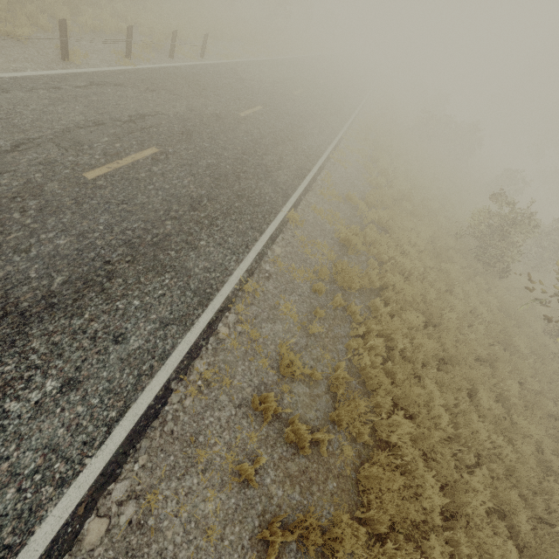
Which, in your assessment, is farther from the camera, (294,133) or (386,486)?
(294,133)

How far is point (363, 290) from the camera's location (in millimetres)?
8086

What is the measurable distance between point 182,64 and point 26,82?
7175mm

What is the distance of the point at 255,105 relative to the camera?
1251cm

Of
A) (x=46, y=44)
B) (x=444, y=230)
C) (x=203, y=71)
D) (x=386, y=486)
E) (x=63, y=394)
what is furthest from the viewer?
(x=444, y=230)

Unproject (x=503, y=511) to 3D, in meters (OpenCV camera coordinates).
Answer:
(4.65, 4.81, 5.80)

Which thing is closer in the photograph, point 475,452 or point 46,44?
point 475,452

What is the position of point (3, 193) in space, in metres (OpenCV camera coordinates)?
(-4.63, -1.44, 4.68)

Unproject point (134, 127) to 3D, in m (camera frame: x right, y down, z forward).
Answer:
(-3.86, -4.05, 7.46)

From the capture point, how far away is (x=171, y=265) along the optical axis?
538cm

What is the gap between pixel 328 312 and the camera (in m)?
6.85

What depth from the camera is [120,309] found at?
4.42m

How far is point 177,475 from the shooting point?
12.0ft

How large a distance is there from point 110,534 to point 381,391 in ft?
15.7

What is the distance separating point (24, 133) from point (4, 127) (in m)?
0.32

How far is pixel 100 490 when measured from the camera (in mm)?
3219

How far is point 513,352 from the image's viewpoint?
9773 millimetres

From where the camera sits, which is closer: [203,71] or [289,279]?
[289,279]

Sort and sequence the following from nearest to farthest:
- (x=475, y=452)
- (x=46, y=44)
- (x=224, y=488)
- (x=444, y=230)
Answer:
(x=224, y=488), (x=475, y=452), (x=46, y=44), (x=444, y=230)

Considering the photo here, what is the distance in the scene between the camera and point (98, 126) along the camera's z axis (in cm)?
685

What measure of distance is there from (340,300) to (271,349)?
238cm

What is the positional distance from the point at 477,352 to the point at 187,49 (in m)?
18.2
